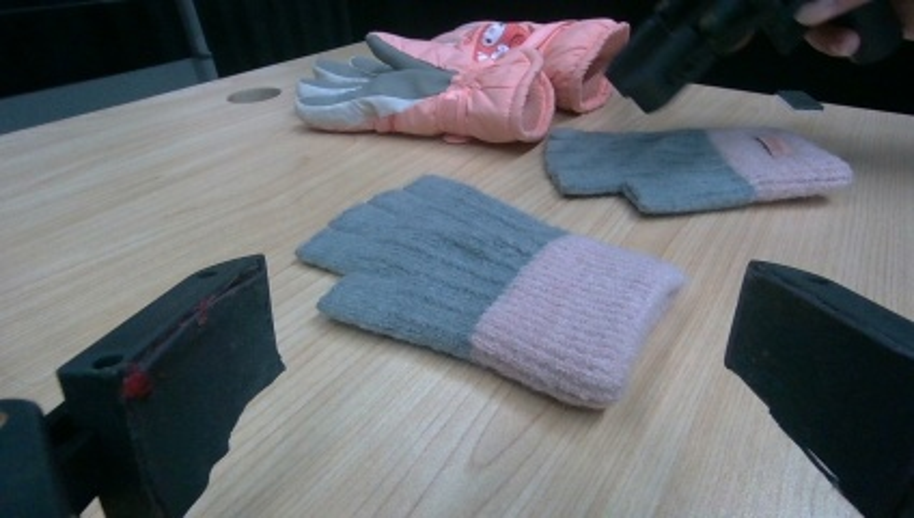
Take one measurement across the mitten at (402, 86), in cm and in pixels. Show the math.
Real size ~ 20.3 cm
Endpoints: (300, 80), (553, 97)
Size in the image = sqrt((553 - 300)**2 + (97 - 80)**2) = 254 px
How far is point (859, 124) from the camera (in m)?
0.343
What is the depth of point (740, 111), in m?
0.368
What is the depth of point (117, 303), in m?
0.200
